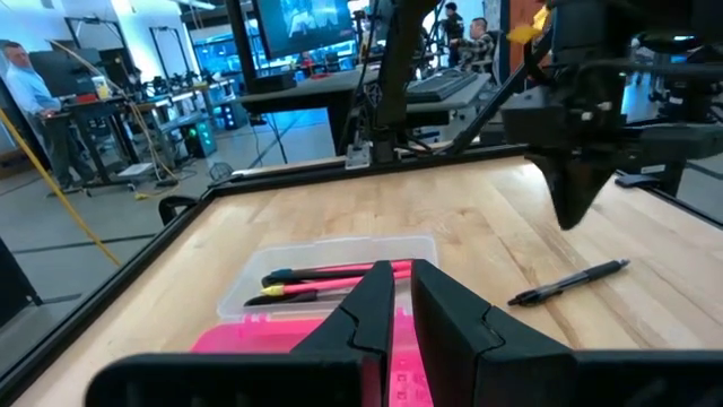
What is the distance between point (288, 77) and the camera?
122.0 cm

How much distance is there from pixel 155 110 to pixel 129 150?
532 mm

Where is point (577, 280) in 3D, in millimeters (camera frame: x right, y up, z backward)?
(210, -72, -357)

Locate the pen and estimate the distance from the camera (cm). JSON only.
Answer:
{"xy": [567, 280], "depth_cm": 35.7}

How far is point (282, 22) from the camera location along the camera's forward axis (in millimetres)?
1170

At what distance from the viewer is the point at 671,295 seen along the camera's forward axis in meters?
0.327

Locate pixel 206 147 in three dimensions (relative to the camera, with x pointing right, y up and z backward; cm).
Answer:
(-190.7, 72.2, -439.1)

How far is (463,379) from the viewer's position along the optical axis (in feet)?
0.215

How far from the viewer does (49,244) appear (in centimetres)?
285.5

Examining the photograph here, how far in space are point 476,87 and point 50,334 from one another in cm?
121.0

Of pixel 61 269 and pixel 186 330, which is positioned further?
pixel 61 269

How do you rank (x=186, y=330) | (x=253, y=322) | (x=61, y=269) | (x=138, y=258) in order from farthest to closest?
(x=61, y=269), (x=138, y=258), (x=186, y=330), (x=253, y=322)

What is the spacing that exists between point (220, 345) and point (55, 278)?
108.28 inches

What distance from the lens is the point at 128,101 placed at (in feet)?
12.043

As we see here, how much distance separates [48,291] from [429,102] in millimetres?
2507

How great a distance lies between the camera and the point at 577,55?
282mm

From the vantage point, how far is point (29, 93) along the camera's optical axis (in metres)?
3.457

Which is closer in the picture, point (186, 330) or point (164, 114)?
point (186, 330)
